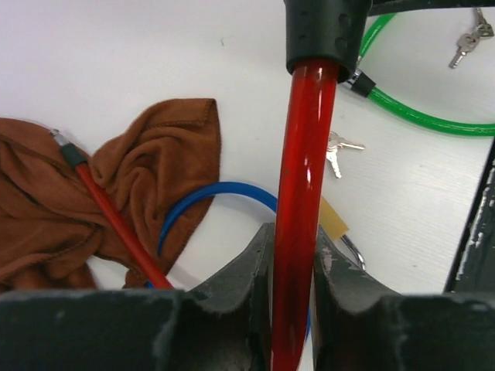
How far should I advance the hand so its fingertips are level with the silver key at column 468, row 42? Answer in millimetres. ~258mm
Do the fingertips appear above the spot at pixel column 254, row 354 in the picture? yes
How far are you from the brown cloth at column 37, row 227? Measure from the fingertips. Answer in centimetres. ~32.3cm
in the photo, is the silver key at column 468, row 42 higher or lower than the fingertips higher
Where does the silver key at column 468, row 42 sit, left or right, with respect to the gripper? right
